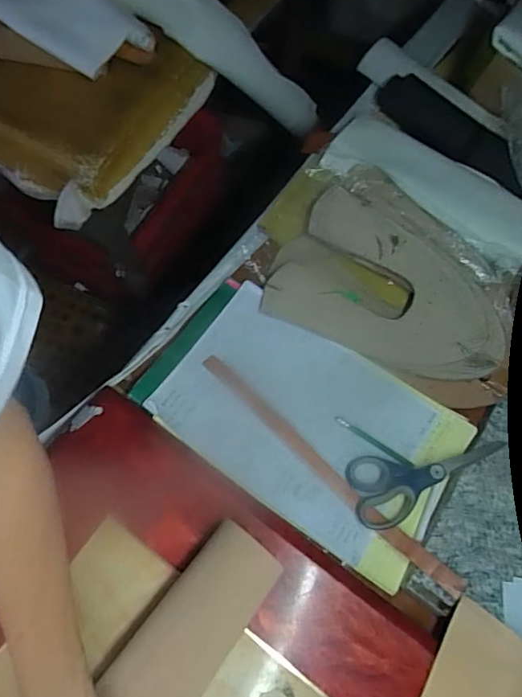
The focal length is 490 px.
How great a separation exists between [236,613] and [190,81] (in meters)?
0.836

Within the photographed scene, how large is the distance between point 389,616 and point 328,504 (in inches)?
4.85

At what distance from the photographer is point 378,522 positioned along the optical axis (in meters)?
0.557

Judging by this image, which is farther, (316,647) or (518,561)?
(518,561)

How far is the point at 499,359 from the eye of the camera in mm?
647

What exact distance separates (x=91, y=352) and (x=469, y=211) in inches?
37.68

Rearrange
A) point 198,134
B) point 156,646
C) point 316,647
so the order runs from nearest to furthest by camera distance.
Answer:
point 156,646, point 316,647, point 198,134

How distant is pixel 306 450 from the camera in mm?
588

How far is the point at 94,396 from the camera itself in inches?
21.89

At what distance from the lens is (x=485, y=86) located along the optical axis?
763mm

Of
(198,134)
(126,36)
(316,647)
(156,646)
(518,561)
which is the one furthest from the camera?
(198,134)

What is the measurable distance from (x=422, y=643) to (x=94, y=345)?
1.034 meters

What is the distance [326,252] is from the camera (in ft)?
2.245

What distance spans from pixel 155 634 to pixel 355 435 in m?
0.301

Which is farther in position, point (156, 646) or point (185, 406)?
point (185, 406)

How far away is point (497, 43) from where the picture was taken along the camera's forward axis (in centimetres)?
70.1

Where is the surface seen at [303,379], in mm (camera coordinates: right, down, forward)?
(52, 38, 615)

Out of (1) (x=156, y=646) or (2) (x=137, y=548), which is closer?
(1) (x=156, y=646)

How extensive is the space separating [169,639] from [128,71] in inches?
33.17

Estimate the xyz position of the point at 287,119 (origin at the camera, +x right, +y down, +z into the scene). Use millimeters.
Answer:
(56, -480, 1029)

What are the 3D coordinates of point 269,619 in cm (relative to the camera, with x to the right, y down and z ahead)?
(0.8, 26.1, 48.2)

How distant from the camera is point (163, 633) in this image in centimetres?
43.3

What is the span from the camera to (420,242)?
2.264 feet
